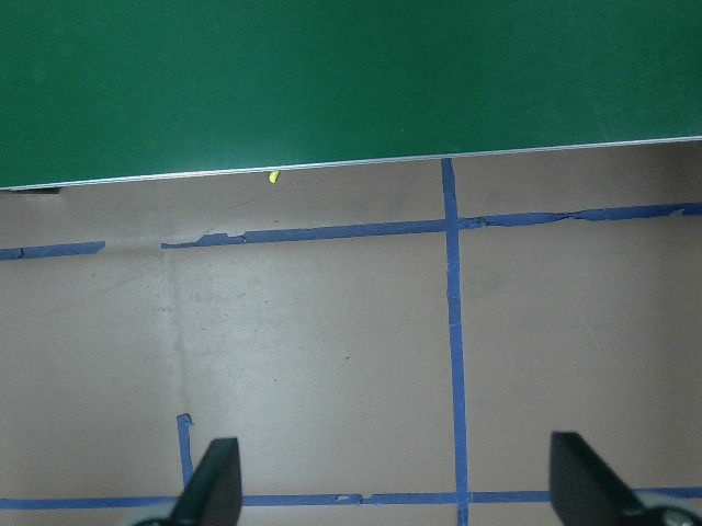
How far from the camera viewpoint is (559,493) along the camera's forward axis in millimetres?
139

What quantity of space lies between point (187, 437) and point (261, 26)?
355 millimetres

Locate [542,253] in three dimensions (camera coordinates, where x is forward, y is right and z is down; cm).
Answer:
(42.0, 15.5, -0.7)

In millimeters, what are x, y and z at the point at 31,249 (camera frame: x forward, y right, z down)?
(457, -293, -12)

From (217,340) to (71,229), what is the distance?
0.537 feet

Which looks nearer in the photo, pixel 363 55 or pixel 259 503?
pixel 363 55

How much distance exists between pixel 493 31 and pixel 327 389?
311mm

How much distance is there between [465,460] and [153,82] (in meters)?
0.394

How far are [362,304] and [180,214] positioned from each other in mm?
177

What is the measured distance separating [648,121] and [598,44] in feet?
0.197

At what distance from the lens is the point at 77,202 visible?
449 millimetres

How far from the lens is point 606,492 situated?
4.44 inches

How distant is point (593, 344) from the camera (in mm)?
425

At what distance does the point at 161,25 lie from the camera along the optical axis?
1.155 feet

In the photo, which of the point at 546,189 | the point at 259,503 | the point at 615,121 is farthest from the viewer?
the point at 259,503

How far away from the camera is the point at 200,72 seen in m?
0.353

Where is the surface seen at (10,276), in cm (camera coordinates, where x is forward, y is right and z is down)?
(46.2, -31.5, 1.3)

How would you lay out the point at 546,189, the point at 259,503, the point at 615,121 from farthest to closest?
the point at 259,503, the point at 546,189, the point at 615,121

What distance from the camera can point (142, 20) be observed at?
353 mm

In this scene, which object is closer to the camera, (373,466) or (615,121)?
(615,121)

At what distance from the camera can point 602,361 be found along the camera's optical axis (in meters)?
0.426

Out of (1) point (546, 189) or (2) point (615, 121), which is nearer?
(2) point (615, 121)

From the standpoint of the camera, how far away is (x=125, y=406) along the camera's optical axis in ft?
1.530
